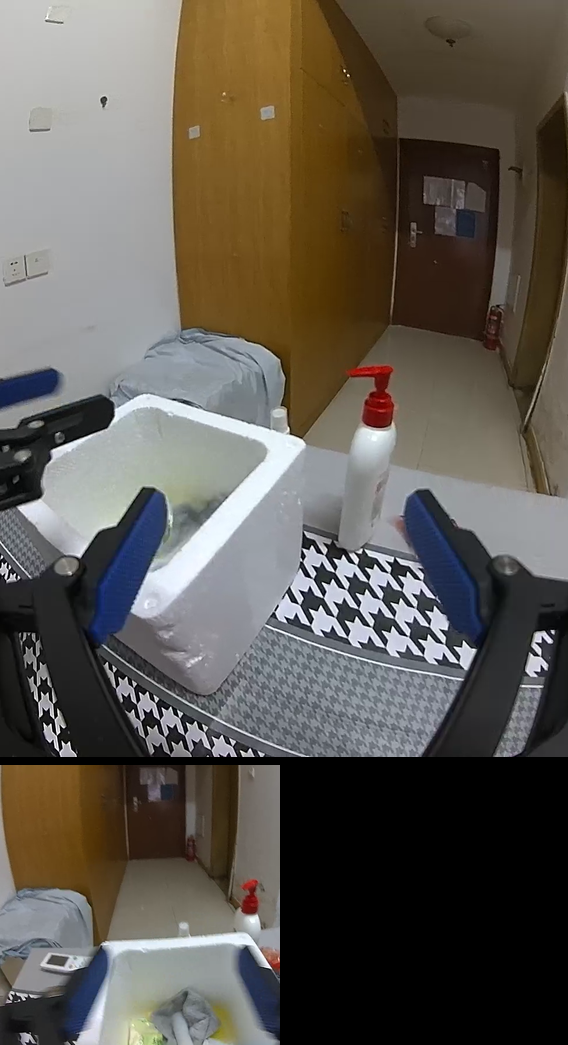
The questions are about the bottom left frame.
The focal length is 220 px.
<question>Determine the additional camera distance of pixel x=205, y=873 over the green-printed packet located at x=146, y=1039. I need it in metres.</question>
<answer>2.76</answer>
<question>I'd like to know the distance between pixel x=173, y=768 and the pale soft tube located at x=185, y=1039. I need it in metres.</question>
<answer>3.79</answer>
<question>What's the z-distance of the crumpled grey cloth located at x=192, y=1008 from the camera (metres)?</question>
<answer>0.24</answer>
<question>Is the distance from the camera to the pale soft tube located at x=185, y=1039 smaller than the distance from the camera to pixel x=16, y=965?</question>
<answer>Yes</answer>
